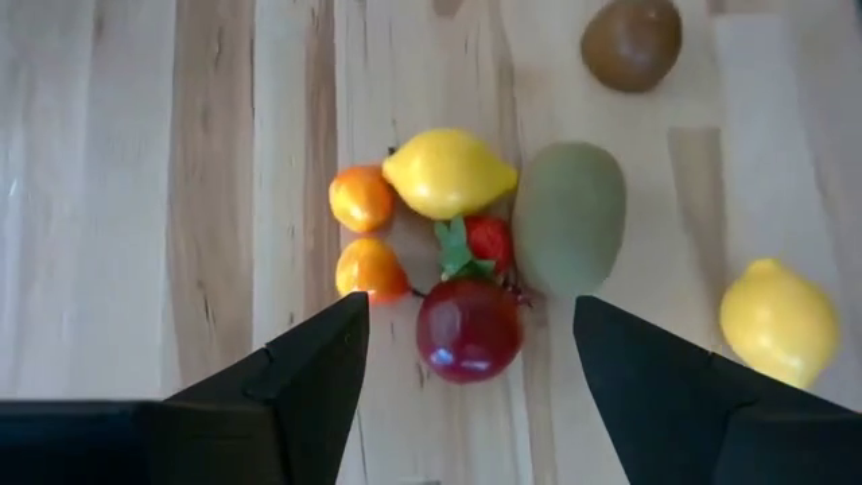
Name the object, the red apple or the strawberry at column 489, row 243, that is farther from the gripper's fingertips.
=> The strawberry.
If the robot picked up the red apple, which way would it have to carry it in the image to reach the lemon, down or up?
=> Up.
which way does the red apple move in the image to get to the green-brown oval fruit at column 569, row 220, up or down?
=> Up.
